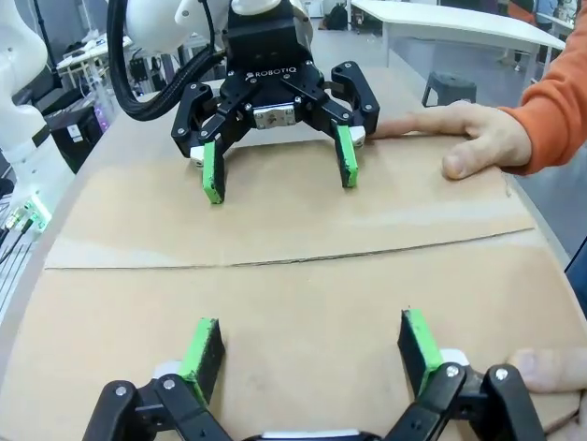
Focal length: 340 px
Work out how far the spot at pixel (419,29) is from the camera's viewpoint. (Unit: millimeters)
1144
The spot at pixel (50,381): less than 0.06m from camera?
No.
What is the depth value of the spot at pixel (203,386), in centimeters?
10.6
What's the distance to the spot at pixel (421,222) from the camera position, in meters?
0.203
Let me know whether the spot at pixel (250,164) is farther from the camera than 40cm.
No.
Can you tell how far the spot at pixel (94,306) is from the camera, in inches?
6.3
